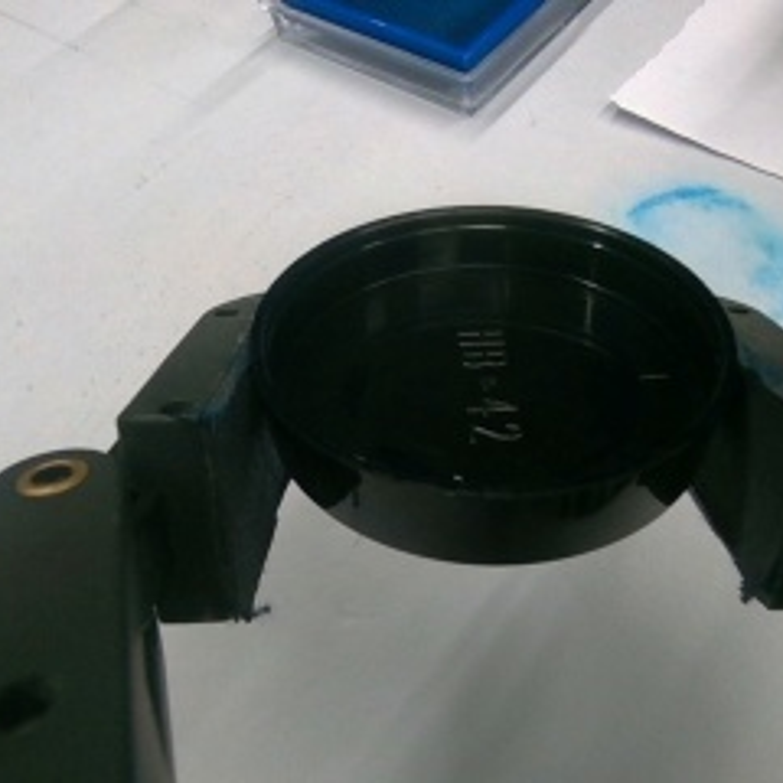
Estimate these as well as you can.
Seen from the camera, the round black cap at pixel <491, 383> lies at a depth of 0.102 metres.
The breadth of the round black cap at pixel <491, 383> is about 0.057 metres.
